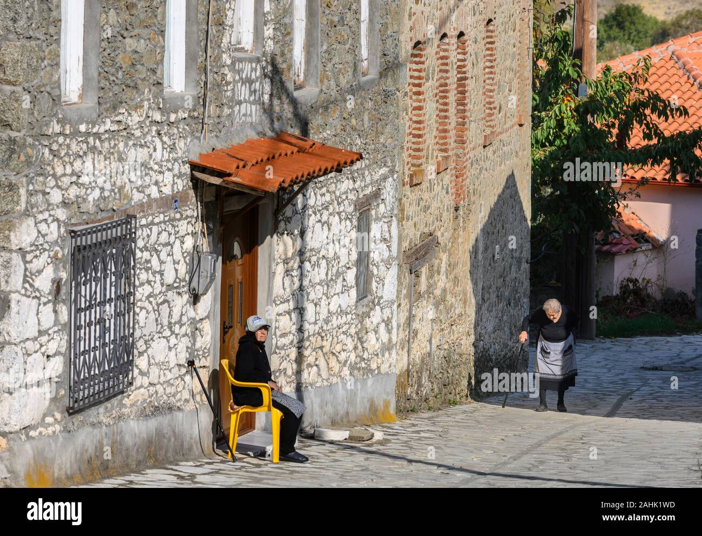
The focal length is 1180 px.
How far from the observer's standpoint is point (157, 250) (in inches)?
369

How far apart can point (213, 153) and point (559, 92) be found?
15271 mm

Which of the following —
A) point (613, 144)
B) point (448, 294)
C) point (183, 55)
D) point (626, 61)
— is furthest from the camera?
point (626, 61)

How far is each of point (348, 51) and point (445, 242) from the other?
13.2 ft

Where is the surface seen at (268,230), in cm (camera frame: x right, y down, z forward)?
(-81, -36, 1155)

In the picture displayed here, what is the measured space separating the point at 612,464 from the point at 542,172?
46.3 ft

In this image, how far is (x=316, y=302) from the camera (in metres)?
12.5

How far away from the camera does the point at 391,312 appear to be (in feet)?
47.0

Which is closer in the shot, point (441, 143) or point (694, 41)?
point (441, 143)

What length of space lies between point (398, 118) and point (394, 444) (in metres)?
4.40

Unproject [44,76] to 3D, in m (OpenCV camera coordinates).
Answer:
(-2.03, -1.26, 7.80)

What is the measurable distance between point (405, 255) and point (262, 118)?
403 cm

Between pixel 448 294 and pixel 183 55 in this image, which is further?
pixel 448 294

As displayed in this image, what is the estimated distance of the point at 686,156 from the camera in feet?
80.9

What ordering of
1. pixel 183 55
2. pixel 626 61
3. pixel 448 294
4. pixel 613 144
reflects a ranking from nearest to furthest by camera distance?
pixel 183 55, pixel 448 294, pixel 613 144, pixel 626 61

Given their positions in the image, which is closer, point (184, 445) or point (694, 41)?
point (184, 445)

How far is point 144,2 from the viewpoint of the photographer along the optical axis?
9000 millimetres

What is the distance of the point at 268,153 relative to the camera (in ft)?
34.1

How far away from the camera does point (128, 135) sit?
887 centimetres

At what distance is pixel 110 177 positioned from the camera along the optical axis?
28.3ft

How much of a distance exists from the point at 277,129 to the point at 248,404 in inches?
113

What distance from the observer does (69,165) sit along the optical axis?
8102 mm
